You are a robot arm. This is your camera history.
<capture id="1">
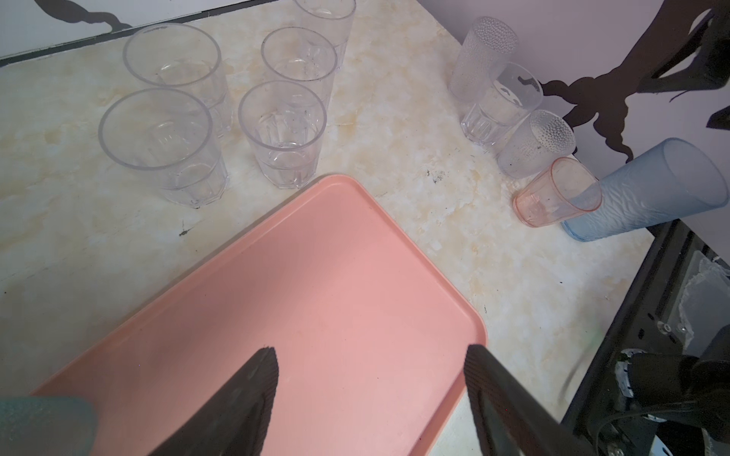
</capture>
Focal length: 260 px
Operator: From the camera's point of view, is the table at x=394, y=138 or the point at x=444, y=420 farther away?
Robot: the table at x=394, y=138
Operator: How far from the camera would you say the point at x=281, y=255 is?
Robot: 28.7 cm
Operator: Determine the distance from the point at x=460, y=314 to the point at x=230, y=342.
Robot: 24.9 cm
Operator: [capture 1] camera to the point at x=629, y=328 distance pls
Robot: 33.6 cm
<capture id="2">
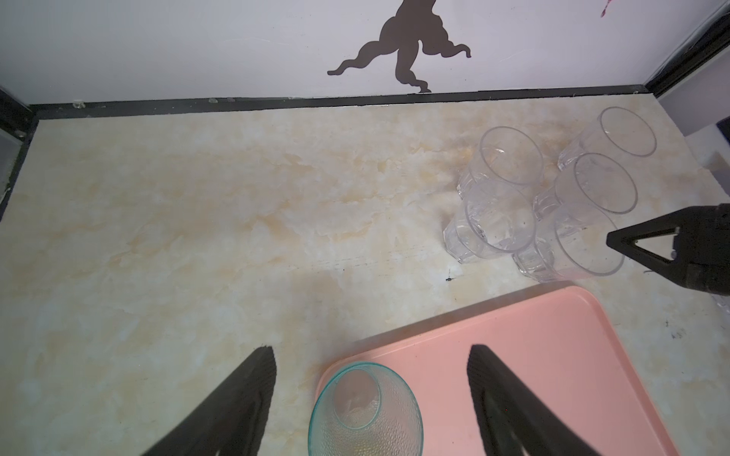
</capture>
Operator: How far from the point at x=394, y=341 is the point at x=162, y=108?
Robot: 47.2 cm
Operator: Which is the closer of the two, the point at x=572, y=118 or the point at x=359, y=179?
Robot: the point at x=359, y=179
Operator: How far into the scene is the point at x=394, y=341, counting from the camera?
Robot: 30.6 cm
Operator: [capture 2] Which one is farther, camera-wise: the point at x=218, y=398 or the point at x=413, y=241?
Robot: the point at x=413, y=241
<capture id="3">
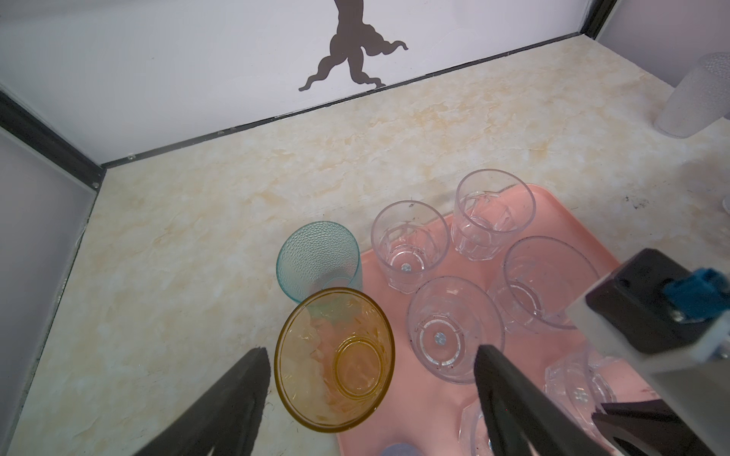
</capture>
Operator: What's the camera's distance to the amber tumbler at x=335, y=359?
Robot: 29.3 cm
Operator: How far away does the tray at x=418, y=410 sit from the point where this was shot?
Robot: 26.7 cm
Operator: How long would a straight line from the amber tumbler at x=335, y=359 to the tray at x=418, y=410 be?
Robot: 10.1 cm
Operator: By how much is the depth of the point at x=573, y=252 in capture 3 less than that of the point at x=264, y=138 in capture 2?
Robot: 14.0 cm
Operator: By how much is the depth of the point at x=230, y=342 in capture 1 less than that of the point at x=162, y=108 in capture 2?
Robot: 15.2 cm
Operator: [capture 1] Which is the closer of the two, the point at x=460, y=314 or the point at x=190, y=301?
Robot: the point at x=190, y=301
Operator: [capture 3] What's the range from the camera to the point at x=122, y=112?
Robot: 48.6 cm
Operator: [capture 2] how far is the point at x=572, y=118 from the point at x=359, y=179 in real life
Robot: 43.8 cm
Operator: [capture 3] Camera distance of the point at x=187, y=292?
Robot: 35.9 cm
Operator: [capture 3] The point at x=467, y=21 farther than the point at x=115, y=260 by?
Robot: 17.1 cm
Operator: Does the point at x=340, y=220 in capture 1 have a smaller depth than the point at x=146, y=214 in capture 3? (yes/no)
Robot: yes
